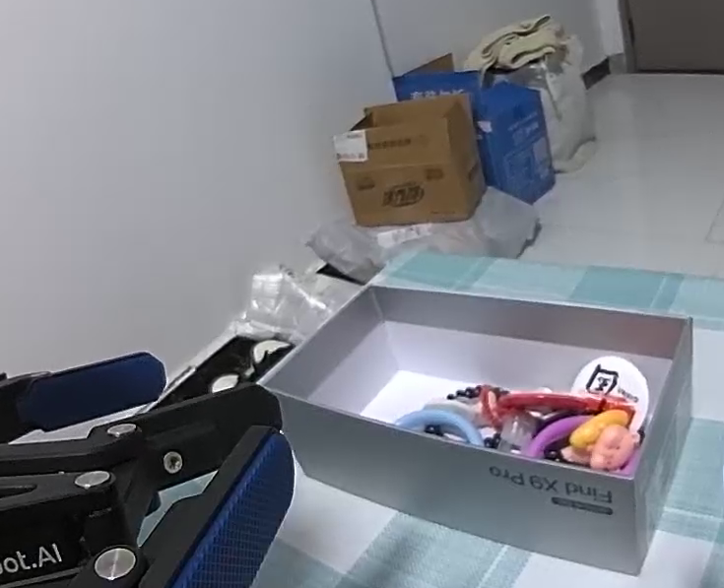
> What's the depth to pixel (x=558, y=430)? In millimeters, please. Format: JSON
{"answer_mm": 258}
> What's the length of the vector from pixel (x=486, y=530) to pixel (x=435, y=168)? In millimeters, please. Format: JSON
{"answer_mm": 1001}
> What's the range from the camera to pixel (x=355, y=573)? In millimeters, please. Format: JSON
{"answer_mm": 253}
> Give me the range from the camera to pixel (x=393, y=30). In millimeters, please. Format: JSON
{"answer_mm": 1405}
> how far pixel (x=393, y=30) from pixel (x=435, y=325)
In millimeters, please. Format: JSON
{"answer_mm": 1264}
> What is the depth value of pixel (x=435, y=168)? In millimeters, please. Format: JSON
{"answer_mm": 1176}
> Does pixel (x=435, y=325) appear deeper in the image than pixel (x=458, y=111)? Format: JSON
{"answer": false}
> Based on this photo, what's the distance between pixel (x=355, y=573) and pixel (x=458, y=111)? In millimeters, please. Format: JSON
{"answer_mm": 1061}
